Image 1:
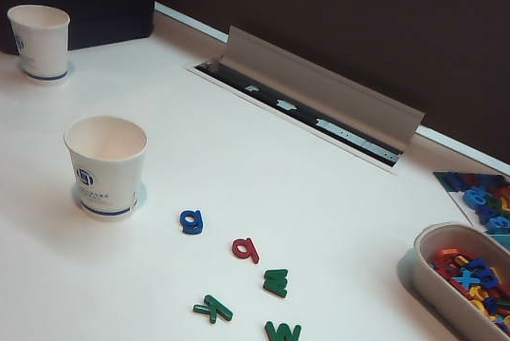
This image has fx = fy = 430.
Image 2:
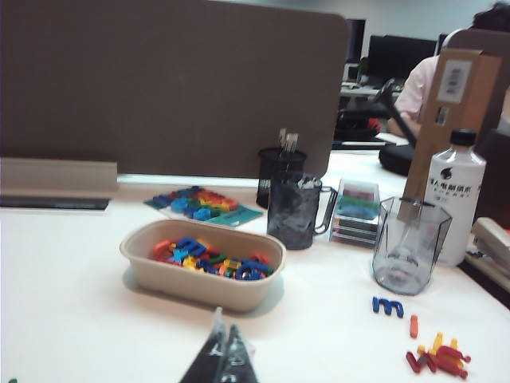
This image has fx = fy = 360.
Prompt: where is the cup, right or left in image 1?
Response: left

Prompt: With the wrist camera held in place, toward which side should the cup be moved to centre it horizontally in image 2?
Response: left

